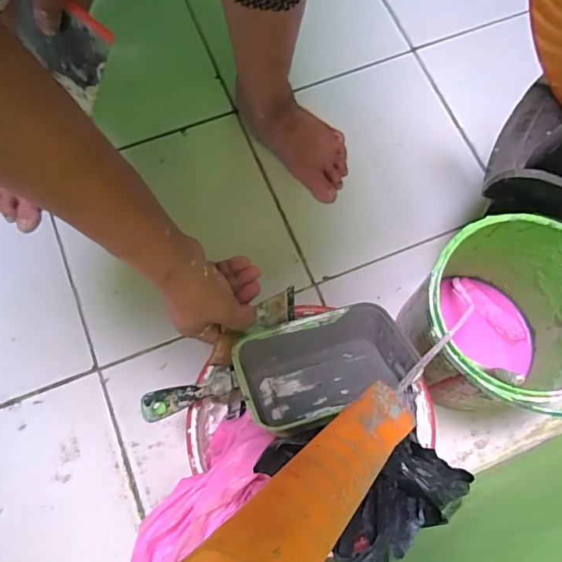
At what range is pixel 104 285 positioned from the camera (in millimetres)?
628

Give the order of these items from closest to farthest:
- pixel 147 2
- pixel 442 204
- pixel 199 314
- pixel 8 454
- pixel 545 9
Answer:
pixel 199 314 → pixel 545 9 → pixel 8 454 → pixel 442 204 → pixel 147 2

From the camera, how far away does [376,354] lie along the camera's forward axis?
49.3 centimetres

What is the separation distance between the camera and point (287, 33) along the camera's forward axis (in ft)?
1.829

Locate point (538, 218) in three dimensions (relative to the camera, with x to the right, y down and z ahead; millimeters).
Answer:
(254, -59, 447)

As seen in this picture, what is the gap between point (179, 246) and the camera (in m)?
0.371

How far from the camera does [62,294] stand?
2.064 ft

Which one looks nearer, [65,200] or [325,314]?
[65,200]

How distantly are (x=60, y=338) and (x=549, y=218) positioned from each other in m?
0.602

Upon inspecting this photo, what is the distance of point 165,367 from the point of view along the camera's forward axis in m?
0.584

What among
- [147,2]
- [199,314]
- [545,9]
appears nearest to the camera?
[199,314]

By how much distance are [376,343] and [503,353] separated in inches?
7.80

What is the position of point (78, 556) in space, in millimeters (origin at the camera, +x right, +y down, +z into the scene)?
(-243, 333, 512)

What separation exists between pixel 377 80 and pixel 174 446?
0.658 m

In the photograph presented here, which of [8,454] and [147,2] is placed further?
[147,2]

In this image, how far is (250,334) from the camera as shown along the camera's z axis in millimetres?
468

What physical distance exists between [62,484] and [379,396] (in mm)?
498

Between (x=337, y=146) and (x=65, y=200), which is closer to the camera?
(x=65, y=200)

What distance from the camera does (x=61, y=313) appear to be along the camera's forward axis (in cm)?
61.9

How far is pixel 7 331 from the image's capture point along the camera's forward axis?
615 mm

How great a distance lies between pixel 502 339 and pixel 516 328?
23 mm

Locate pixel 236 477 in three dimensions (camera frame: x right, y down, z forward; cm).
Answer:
(-4.2, 19.0, 41.2)

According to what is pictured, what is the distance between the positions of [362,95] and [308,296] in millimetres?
372
